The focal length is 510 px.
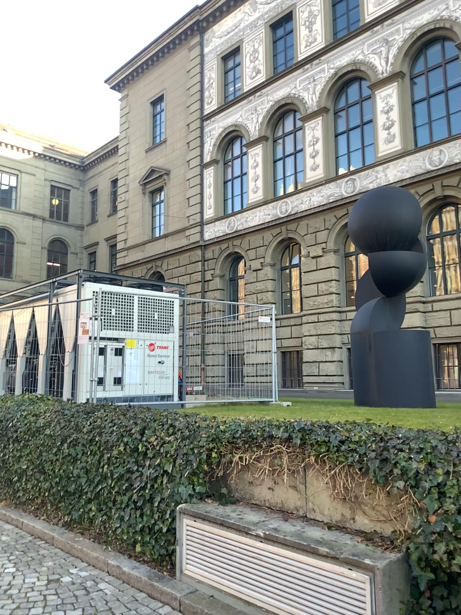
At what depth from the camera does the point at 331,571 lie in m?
2.82

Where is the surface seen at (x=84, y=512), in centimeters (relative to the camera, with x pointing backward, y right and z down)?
(-493, -141, 204)

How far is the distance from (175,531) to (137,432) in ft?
3.71

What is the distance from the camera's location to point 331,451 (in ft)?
10.8

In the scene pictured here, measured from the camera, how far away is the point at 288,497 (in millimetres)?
3561

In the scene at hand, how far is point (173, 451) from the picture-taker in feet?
14.0

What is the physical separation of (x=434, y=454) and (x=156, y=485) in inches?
91.2

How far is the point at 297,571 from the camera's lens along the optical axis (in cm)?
297

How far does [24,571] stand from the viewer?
403 cm

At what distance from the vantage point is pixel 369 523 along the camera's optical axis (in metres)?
3.05

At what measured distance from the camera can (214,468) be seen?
3965 mm

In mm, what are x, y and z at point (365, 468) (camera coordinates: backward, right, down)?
(-3080, 818, 1012)

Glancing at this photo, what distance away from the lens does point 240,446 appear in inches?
152

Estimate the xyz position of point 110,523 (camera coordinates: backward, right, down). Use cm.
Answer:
(-456, -106, 199)
